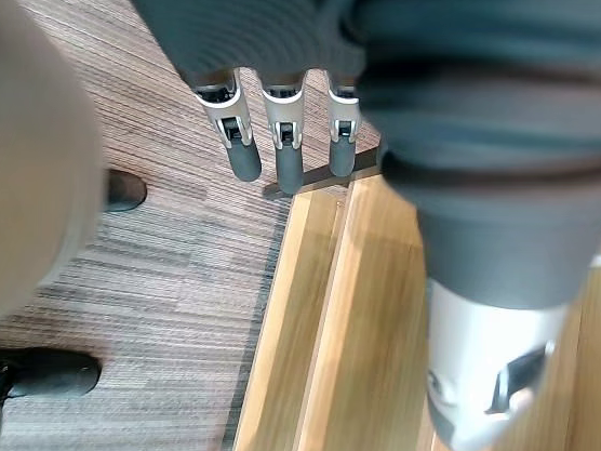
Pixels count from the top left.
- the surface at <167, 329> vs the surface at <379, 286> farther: The surface at <167, 329>.
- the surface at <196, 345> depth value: 57.8 cm.
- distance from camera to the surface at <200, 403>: 58.1 cm.
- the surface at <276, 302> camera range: 54.5 cm.
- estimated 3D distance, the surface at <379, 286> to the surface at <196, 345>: 36.8 cm.
